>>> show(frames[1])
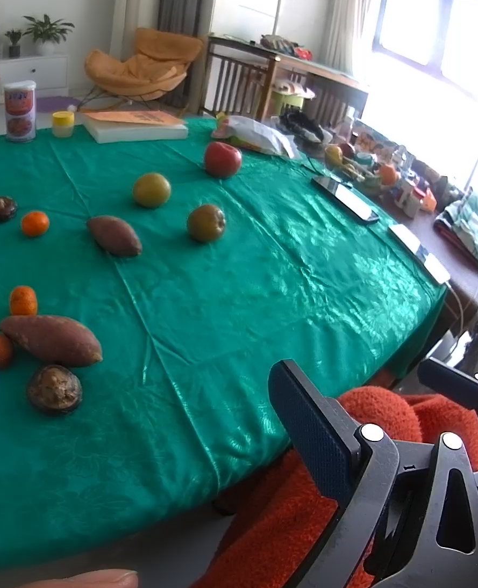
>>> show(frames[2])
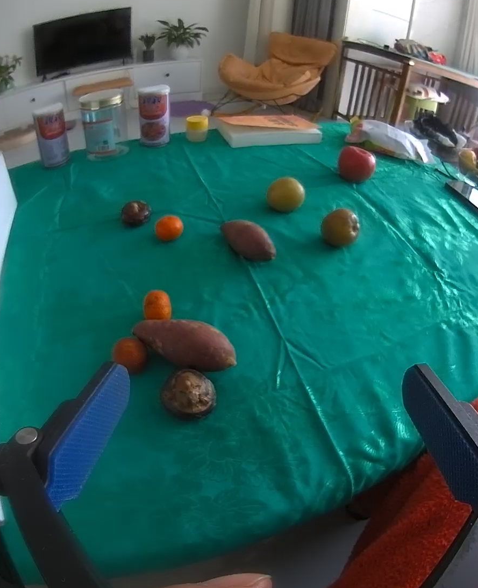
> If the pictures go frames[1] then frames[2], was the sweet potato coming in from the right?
No
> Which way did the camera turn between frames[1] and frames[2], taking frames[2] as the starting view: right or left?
Right
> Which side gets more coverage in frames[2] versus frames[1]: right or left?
Left
